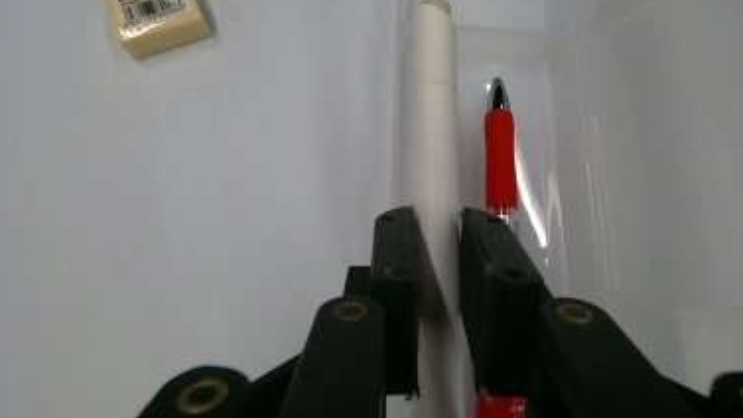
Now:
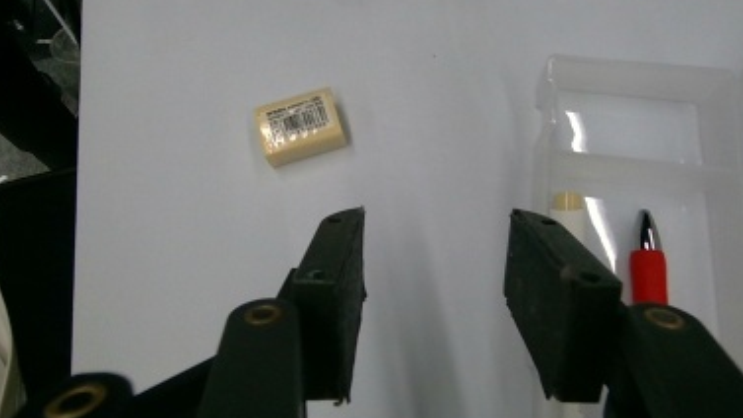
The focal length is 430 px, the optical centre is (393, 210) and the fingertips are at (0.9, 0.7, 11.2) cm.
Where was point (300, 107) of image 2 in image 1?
out of view
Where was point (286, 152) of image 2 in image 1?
[145, 40]
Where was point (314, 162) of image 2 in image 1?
[177, 51]
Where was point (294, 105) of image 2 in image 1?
out of view
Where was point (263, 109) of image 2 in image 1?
out of view
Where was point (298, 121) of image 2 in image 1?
[153, 6]
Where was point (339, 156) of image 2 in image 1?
[204, 44]
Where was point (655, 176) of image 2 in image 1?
[504, 45]
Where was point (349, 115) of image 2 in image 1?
out of view
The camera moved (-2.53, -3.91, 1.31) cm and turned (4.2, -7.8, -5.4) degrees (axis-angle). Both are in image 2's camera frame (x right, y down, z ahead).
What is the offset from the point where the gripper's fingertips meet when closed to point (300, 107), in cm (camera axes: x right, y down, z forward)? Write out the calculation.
In image 1: out of view, so can't triangulate
Estimated depth ≈ 17.2 cm
Right of the camera = (x - centre x) × depth / focal length = (300 - 393) × 17.2 / 430 = -3.7 cm
Down from the camera = (y - centre y) × depth / focal length = (107 - 210) × 17.2 / 430 = -4.1 cm
Offset = (right, down, depth) - fingertips = (-3.7, -4.1, 17.2) - (0.9, 0.7, 11.2) = (-4.6, -4.8, 6.0) cm
Between the fingers? no
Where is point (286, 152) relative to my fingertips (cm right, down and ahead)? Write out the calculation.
In image 1: (145, 40)
Lens distortion: small
Without the rotation = (145, 40) rotated by (-4.2, 7.8, 5.4) degrees = (237, 67)
Disparity in y = 67 - 152 = -85 px
Pixels from centre = 67 - 210 = -143 px
Depth = (focal length × move down - pixels from centre × move ahead) / disparity = (430 × (-3.91) - (-143) × 1.31) / (-85) = (-1681.3 - (-187.33)) / (-85) = -1493.97 / (-85) = 17.6 cm
Right of the camera = (x - centre x) × depth / focal length = (286 - 393) × 17.6 / 430 = -4.4 cm
Down from the camera = (y - centre y) × depth / focal length = (152 - 210) × 17.6 / 430 = -2.4 cm
Offset = (right, down, depth) - fingertips = (-4.4, -2.4, 17.6) - (0.9, 0.7, 11.2) = (-5.3, -3.1, 6.4) cm
Between the fingers? no
